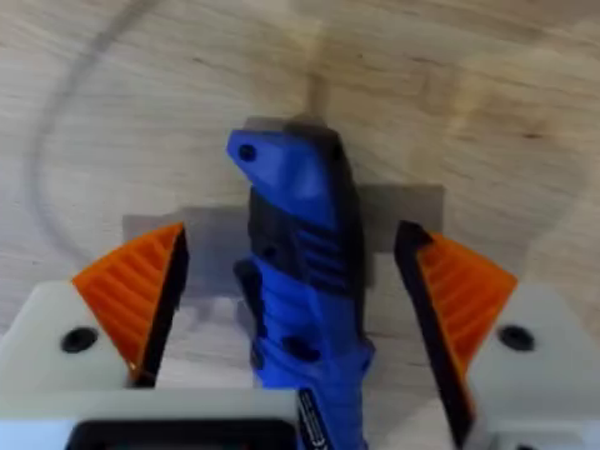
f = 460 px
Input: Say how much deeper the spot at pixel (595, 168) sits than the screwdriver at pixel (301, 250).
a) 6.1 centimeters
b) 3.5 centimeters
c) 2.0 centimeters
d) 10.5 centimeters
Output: b
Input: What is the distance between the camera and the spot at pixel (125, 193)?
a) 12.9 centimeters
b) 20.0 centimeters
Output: b
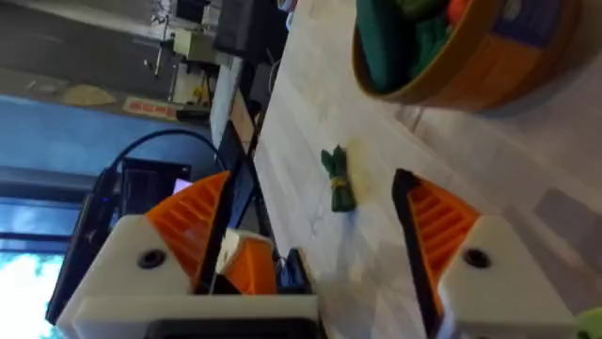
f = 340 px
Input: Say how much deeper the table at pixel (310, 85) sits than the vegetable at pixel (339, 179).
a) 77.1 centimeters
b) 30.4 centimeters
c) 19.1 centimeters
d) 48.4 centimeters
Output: c
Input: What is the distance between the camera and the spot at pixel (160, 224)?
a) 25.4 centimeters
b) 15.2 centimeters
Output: b
